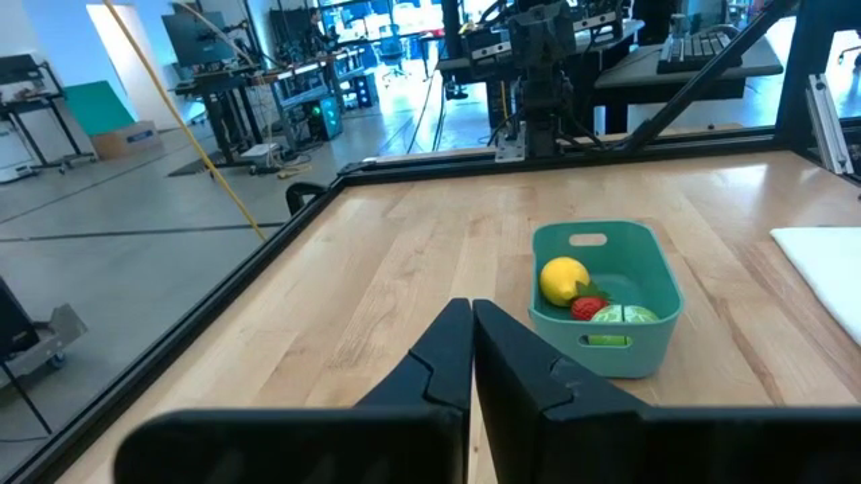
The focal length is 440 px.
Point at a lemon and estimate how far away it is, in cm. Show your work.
Position in the image: (563, 273)
Edges: (546, 298), (578, 261)
Apparent size = √((578 − 546)² + (298 − 261)²) = 49 px
Actual size ≈ 4.2 cm
Distance = focal length × actual size ÷ apparent size = 440 × 4.2 ÷ 49 = 37.7 cm
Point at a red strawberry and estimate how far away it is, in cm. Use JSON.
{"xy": [587, 304], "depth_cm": 34.4}
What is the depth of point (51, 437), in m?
0.323
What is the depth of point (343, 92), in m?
4.738
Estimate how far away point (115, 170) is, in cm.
501.3
